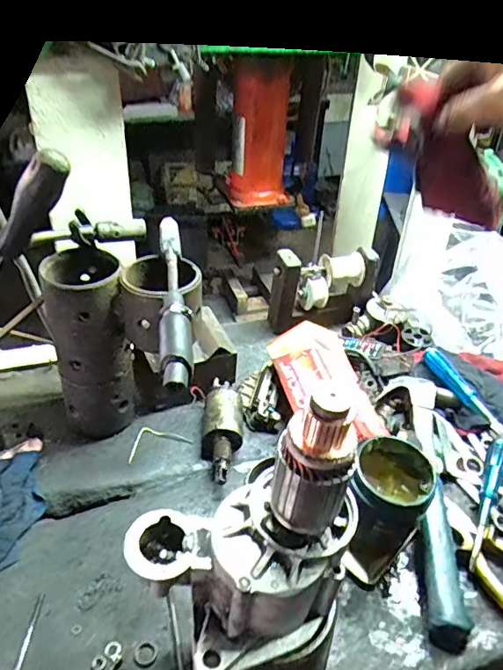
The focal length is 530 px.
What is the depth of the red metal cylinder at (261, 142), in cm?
99.3
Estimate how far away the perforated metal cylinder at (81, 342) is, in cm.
65.6
